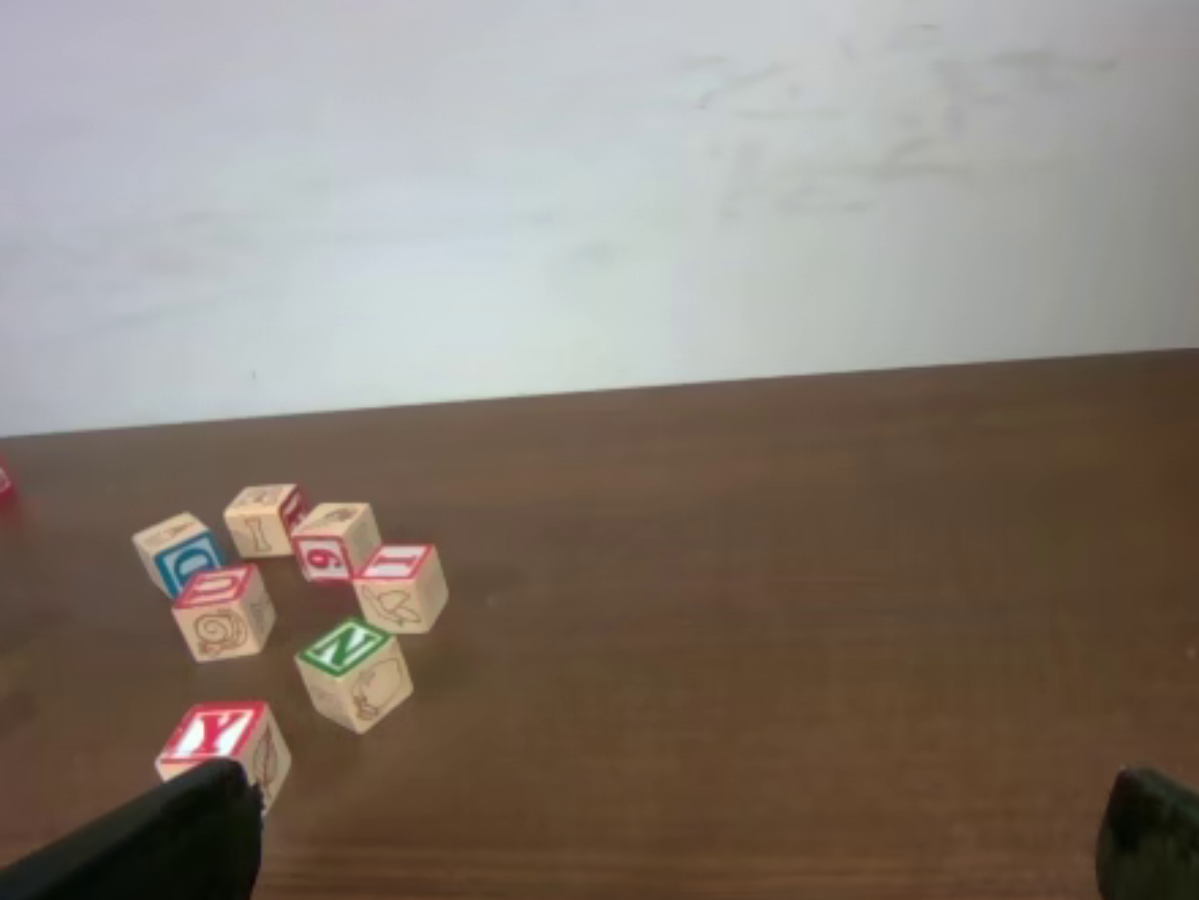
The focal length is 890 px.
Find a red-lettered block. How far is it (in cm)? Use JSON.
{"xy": [232, 732], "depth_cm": 31.7}
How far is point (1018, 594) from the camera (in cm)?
39.4
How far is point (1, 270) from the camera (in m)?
0.61
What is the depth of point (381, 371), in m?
0.64
